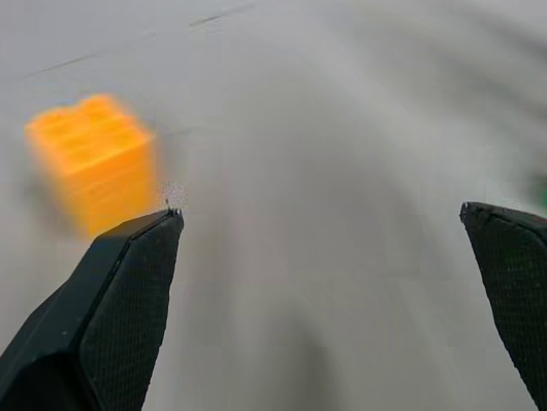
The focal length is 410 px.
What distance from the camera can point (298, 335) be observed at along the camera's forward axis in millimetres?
156

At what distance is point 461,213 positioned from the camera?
10.7 centimetres

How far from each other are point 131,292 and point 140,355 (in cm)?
1.2

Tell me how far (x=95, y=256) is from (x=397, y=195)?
169 mm

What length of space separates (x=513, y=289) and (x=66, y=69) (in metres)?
0.273

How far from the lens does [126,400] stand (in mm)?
68

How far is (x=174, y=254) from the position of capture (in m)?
0.097

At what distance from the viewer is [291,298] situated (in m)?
0.167

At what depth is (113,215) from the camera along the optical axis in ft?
0.552

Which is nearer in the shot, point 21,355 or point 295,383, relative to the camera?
point 21,355

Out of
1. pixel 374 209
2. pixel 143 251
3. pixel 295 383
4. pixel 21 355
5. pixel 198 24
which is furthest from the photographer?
pixel 198 24

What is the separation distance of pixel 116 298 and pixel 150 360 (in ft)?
0.060

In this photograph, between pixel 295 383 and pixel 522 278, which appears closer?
pixel 522 278

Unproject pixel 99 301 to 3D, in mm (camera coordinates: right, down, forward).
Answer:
(-27, 15, 63)

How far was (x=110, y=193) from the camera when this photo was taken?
6.40 inches

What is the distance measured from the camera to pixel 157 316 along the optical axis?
0.082 m

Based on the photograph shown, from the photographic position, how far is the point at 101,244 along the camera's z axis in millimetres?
75

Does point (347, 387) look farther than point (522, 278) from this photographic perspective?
Yes

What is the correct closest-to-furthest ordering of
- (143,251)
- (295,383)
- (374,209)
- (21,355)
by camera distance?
(21,355) < (143,251) < (295,383) < (374,209)

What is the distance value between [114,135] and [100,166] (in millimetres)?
15

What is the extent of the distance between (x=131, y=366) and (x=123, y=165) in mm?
104

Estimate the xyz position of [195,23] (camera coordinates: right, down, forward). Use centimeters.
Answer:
(-6.0, -14.0, 31.1)

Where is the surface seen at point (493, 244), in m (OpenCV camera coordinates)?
(0.048, 0.009, 0.087)
